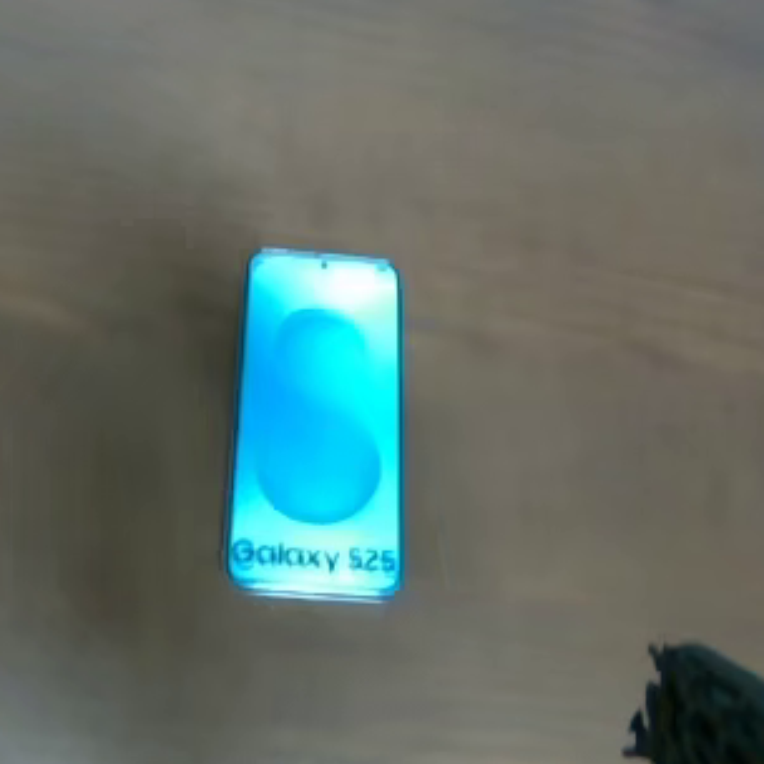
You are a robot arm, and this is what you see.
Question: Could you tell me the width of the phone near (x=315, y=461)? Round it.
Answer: 3 inches

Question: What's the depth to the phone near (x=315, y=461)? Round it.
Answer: 13 inches

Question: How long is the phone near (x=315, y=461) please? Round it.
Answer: 6 inches

